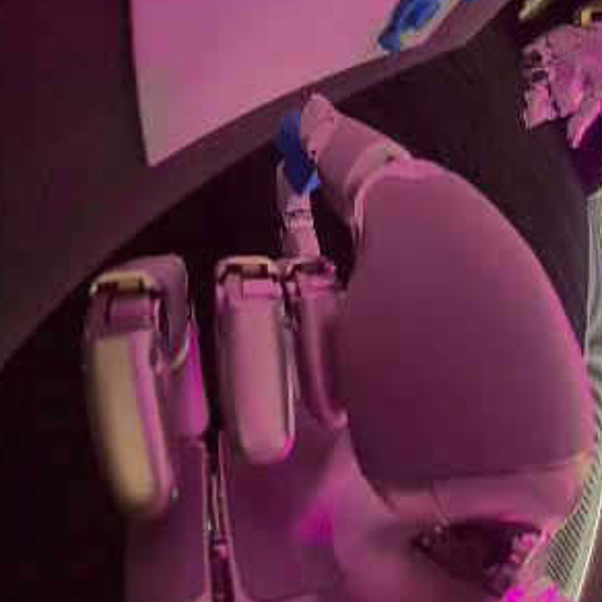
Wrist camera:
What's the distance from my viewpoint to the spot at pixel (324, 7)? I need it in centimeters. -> 13.0 cm
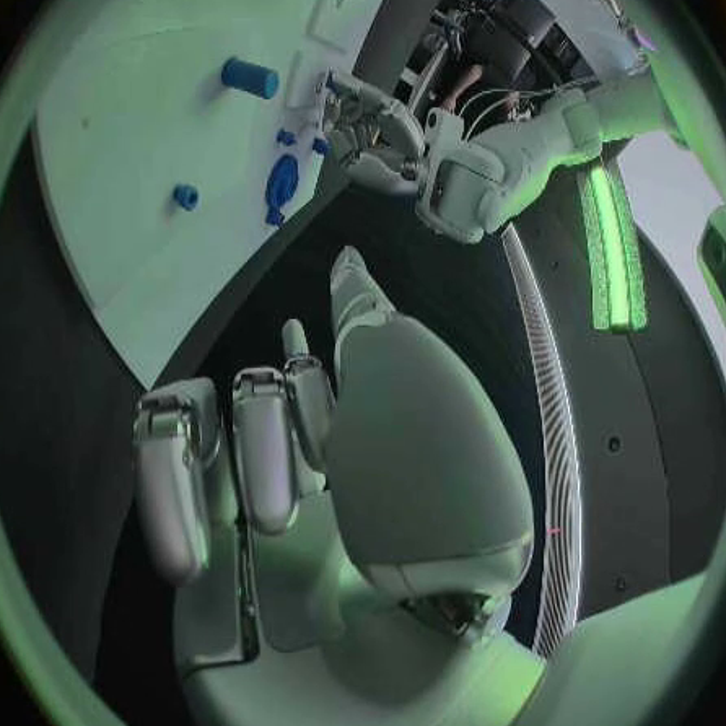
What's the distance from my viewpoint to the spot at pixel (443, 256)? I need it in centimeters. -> 139.0 cm
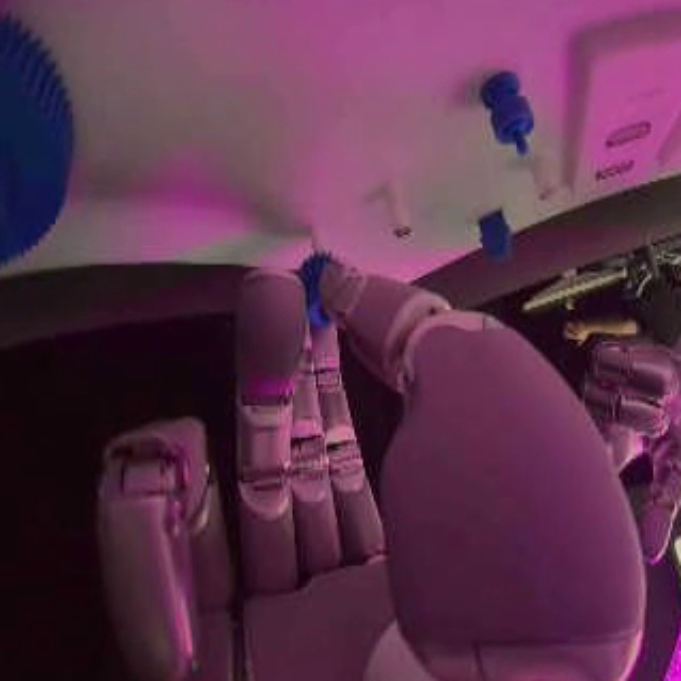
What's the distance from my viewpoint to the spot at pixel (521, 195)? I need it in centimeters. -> 15.0 cm
